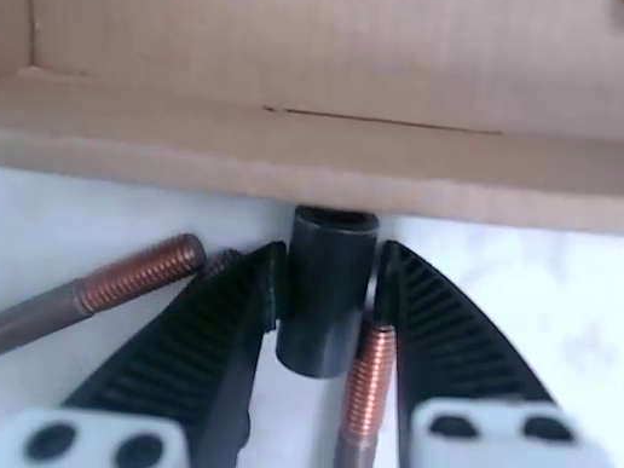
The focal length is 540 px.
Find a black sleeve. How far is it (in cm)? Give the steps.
Position in the image: (327, 293)
Endpoints: (286, 288), (364, 299)
Size in pixels = √((364 - 286)² + (299 - 288)²) = 79 px
Real size ≈ 1.7 cm
Distance from the camera = focal length × real size / size in pixels = 540 × 1.7 / 79 = 11.6 cm
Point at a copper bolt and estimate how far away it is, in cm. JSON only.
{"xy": [365, 388], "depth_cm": 12.4}
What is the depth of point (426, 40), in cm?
10.5
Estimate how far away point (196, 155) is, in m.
0.071
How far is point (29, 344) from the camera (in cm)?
13.5
